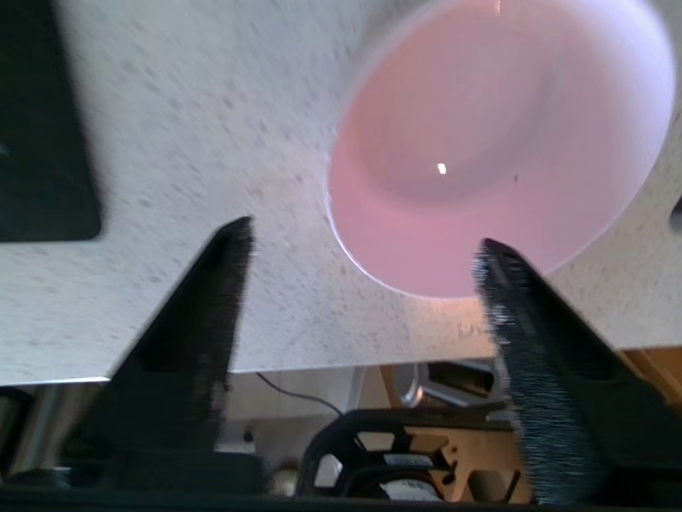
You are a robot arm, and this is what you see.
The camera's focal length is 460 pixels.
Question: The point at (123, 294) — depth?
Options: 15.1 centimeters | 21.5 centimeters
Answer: 21.5 centimeters

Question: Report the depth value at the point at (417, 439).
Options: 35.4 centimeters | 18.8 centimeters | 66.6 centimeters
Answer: 35.4 centimeters

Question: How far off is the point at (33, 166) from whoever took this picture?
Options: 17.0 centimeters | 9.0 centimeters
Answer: 17.0 centimeters

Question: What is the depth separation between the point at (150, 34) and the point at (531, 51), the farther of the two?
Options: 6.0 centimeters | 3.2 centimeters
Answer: 3.2 centimeters

